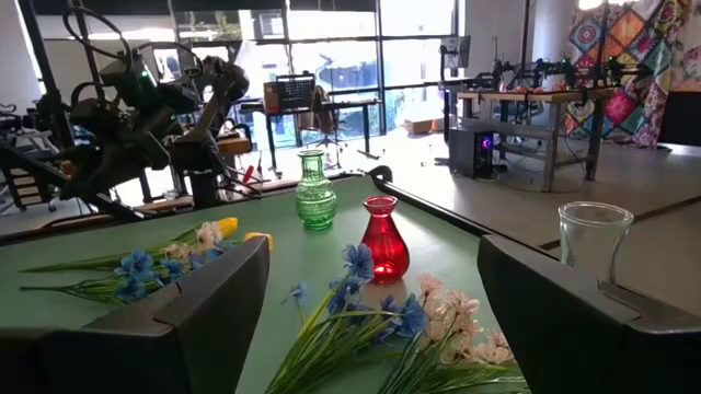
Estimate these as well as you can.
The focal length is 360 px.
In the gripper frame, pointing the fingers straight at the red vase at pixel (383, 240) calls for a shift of 3.2 centimeters to the right and 15.5 centimeters down.
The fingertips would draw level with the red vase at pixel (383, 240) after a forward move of 30.1 centimeters.
